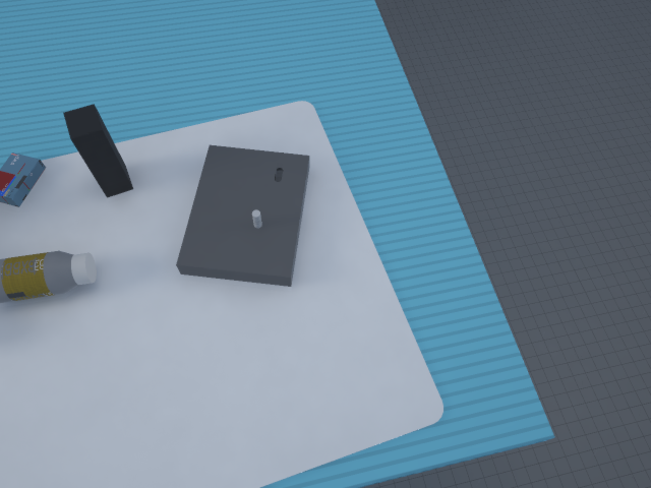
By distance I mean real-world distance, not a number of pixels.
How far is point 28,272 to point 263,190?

23.9 cm.

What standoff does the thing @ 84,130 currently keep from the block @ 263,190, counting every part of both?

7.7 cm.

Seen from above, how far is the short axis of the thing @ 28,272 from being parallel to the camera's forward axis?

11 degrees.

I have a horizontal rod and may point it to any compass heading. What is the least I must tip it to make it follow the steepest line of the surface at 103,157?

90 degrees.

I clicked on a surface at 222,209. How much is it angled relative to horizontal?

0 degrees.

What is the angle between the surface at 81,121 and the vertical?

90 degrees.

